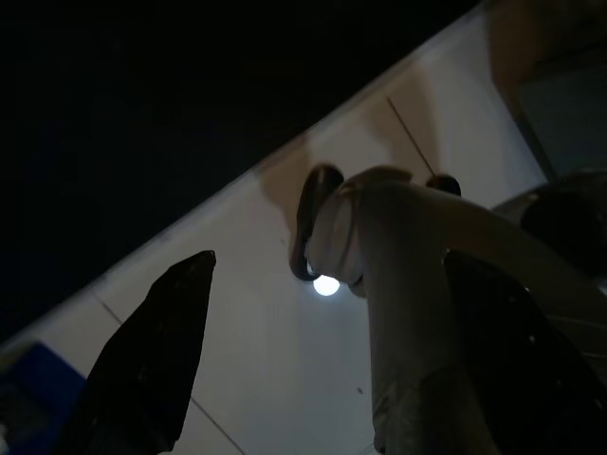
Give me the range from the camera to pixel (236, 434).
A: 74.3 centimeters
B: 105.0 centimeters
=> A
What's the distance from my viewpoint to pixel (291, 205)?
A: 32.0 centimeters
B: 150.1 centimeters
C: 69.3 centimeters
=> C
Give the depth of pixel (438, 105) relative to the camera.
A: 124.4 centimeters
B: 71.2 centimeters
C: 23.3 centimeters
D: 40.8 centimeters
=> B
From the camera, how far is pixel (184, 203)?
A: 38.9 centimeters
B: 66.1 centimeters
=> B
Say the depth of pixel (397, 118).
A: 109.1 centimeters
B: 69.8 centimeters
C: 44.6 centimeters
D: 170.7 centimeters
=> B
